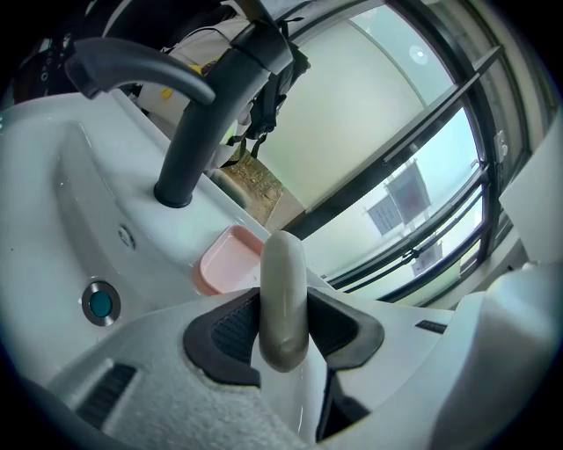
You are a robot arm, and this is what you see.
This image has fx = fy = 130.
From the look of it, the spot at [211, 165] is 15.2 inches from the camera.
From the look of it, the spot at [183, 239] is 4.5 inches from the camera.
From the look of it, the spot at [350, 265] is 47.4 inches from the camera.
From the look of it, the spot at [361, 280] is 47.3 inches from the camera.
From the look of it, the spot at [315, 169] is 32.6 inches from the camera.
From the look of it, the spot at [293, 260] is 3.2 inches from the camera.
